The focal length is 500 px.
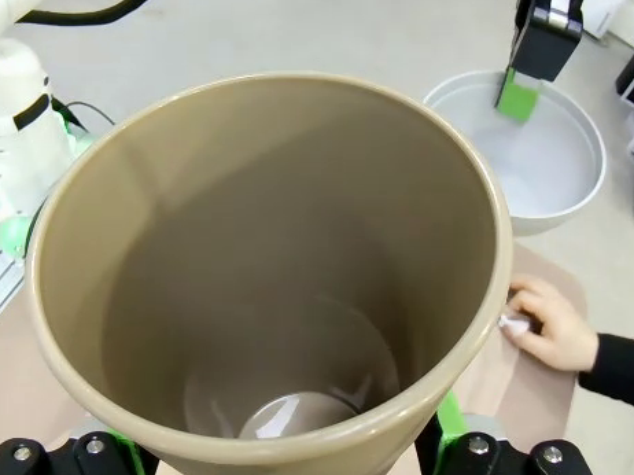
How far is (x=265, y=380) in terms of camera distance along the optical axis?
179mm

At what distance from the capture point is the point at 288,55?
2134 mm

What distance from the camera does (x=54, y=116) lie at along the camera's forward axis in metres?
0.595

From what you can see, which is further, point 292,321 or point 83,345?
point 292,321

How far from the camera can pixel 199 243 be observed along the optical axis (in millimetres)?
136

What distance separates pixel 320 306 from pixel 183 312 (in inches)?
1.80

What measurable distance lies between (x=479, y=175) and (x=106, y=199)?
8.1 centimetres

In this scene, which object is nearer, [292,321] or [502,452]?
[502,452]

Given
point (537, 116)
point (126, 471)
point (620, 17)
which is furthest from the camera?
point (620, 17)

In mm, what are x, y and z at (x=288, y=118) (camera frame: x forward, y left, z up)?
(120, 7, 29)

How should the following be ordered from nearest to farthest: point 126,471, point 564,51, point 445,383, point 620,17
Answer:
1. point 445,383
2. point 126,471
3. point 564,51
4. point 620,17

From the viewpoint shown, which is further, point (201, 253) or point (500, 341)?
point (500, 341)

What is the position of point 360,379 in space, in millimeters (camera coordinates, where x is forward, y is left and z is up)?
(176, -16, -52)

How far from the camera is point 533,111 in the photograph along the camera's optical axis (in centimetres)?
29.3

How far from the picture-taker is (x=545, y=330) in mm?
528

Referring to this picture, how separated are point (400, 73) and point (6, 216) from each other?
77.09 inches

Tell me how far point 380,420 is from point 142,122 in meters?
0.084

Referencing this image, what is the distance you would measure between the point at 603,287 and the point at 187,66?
1.953 meters

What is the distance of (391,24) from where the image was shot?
2.471 m

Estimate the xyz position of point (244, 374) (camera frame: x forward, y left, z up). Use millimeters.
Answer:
(173, 25, -49)

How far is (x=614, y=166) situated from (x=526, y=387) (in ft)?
7.347

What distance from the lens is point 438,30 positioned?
2.542 meters

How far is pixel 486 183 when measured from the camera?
0.089 metres
